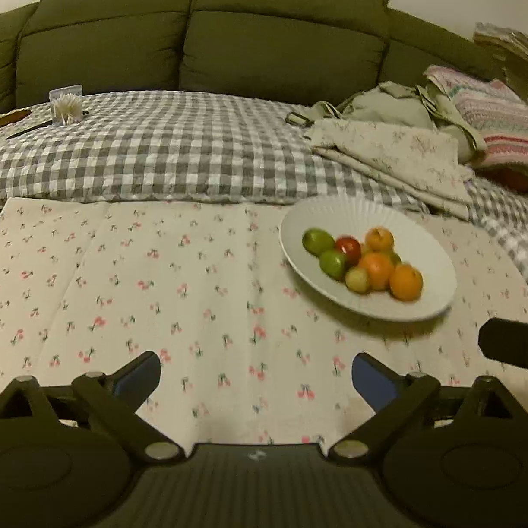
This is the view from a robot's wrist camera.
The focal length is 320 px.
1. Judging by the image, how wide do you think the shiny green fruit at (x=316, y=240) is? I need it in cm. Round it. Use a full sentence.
The breadth of the shiny green fruit at (x=316, y=240) is about 3 cm.
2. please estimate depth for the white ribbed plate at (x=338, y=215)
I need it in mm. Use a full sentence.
The z-distance from the camera to the white ribbed plate at (x=338, y=215) is 405 mm.
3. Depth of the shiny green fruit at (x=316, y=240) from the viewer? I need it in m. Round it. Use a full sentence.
The shiny green fruit at (x=316, y=240) has a depth from the camera of 0.34 m.
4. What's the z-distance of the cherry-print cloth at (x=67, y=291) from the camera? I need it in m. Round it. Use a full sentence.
Along the camera's viewing axis, the cherry-print cloth at (x=67, y=291) is 0.30 m out.
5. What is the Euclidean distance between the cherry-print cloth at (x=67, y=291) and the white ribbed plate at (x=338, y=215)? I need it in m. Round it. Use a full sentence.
A straight line from the cherry-print cloth at (x=67, y=291) to the white ribbed plate at (x=338, y=215) would be 0.34 m long.
